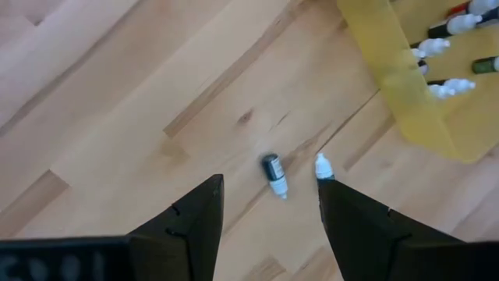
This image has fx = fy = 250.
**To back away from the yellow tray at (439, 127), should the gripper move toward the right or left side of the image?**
left

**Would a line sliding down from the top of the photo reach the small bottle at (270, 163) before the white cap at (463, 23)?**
no

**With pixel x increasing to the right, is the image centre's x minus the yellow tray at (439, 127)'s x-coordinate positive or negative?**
negative

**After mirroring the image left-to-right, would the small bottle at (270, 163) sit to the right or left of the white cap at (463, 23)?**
right

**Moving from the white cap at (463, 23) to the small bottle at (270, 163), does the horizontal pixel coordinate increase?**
no

